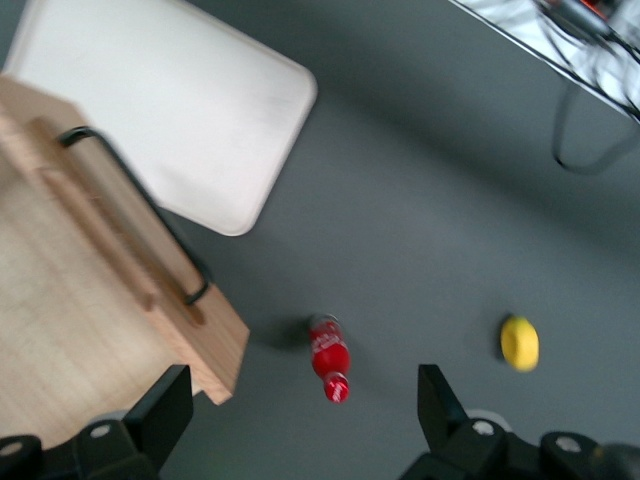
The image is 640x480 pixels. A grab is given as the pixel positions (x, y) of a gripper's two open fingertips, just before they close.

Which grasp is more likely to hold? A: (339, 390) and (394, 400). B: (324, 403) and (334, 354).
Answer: B

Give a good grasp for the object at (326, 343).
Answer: [[306, 370], [363, 383]]

